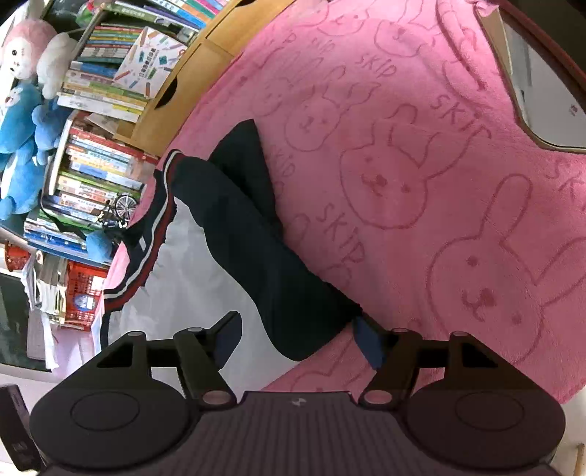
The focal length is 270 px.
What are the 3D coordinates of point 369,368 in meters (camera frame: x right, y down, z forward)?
(0.043, 0.071, 0.153)

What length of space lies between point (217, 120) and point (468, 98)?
0.337 m

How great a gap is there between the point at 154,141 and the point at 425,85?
48.2cm

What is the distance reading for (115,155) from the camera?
0.459 metres

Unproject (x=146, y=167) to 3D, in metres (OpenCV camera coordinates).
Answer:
(-0.316, -0.175, 0.486)

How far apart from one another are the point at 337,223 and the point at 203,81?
400 mm

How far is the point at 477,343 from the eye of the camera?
7.4cm

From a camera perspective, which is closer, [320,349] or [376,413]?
[376,413]

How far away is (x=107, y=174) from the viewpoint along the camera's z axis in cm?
49.1

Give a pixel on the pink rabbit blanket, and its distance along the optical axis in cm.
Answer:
[421, 154], 16.0 cm

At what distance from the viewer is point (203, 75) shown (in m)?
0.388

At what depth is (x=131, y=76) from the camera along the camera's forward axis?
1.082 ft

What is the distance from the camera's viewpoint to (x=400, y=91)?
178 millimetres

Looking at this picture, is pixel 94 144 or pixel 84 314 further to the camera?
pixel 84 314

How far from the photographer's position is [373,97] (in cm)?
19.3

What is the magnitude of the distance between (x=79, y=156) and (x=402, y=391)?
65.4cm

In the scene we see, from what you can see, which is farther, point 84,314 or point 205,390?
point 84,314

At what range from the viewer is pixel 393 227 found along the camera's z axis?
6.49 inches
